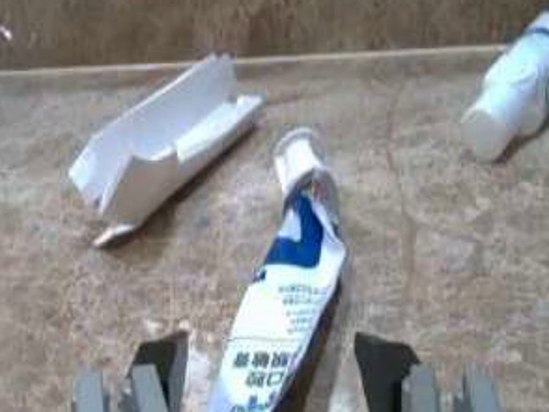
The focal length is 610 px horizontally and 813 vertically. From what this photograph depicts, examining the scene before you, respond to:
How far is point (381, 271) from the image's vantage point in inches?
11.59

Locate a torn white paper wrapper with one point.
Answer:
(163,140)

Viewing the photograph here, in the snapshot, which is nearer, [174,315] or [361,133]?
[174,315]

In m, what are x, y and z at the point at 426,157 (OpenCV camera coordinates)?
(0.091, -0.022, 0.371)

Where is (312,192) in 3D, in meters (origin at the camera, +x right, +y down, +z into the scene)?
(0.019, -0.005, 0.309)

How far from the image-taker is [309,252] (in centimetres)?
29.0

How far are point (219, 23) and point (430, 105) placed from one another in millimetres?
214

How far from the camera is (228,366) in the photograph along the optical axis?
0.245 m

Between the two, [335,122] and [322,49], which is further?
[322,49]

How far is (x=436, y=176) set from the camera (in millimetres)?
354

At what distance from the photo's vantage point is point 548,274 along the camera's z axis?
0.276 metres

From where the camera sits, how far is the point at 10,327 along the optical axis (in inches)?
11.64

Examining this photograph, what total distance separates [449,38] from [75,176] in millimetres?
315

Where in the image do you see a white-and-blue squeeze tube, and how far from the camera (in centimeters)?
(279, 301), 26.9 centimeters

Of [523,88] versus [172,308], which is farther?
[523,88]

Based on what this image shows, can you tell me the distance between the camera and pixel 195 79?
411mm

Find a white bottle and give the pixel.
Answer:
[533,71]

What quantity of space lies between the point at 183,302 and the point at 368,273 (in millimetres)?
89

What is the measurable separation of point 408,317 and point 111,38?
0.419m

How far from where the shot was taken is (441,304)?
0.889 ft
